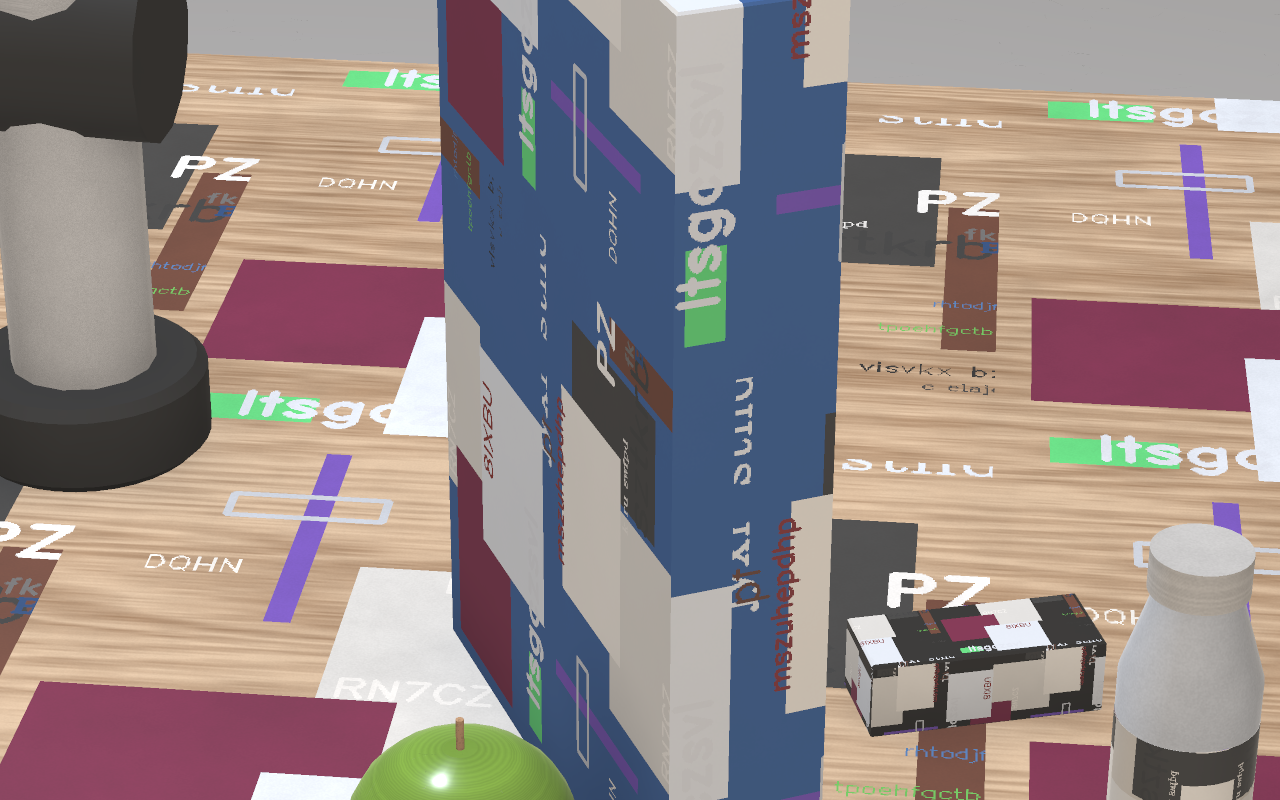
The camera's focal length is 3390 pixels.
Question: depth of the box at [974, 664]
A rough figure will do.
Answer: 1123 millimetres.

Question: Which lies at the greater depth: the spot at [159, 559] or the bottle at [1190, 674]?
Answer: The spot at [159, 559].

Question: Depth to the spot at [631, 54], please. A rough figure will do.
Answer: 913 millimetres.

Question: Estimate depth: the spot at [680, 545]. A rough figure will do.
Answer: 950 millimetres.

